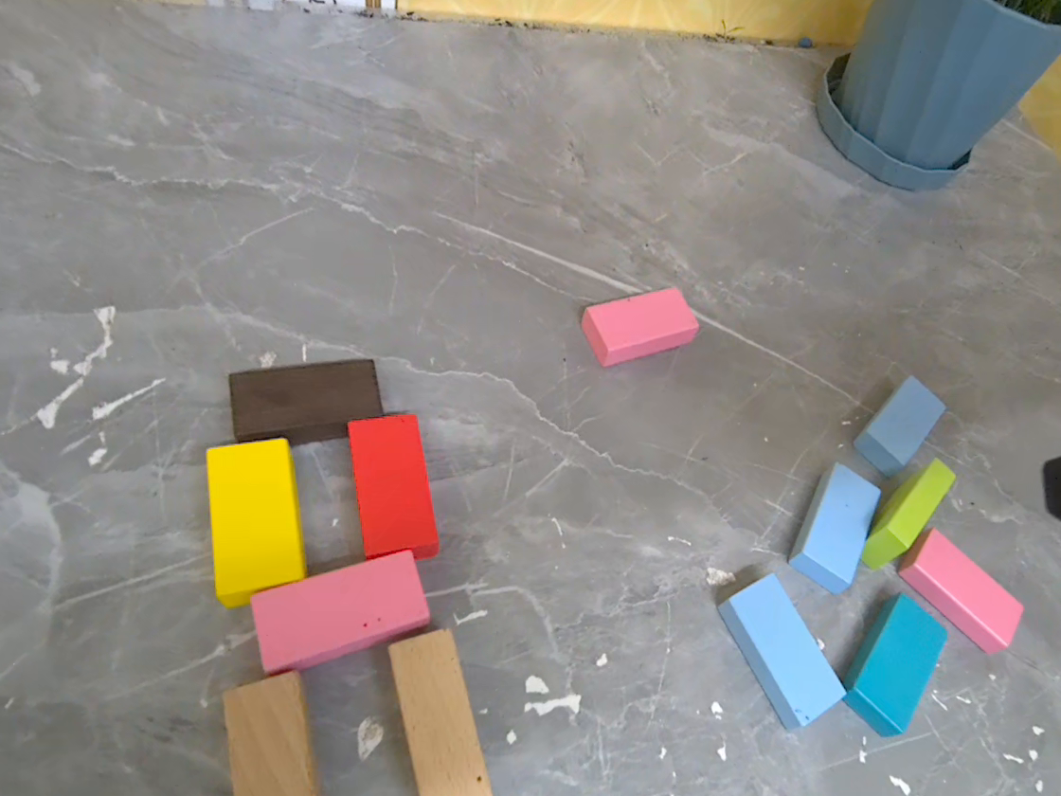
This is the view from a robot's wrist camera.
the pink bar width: 3 centimetres
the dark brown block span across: 3 centimetres
